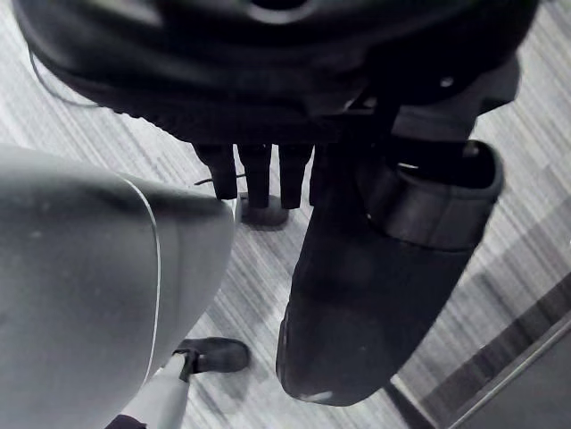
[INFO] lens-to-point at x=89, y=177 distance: 0.085 m
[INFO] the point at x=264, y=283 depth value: 0.596 m
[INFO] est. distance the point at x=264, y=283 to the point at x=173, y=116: 0.557 m
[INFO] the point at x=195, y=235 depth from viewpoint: 0.138 m
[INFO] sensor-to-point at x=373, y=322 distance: 0.069 m
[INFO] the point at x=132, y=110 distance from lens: 0.059 m
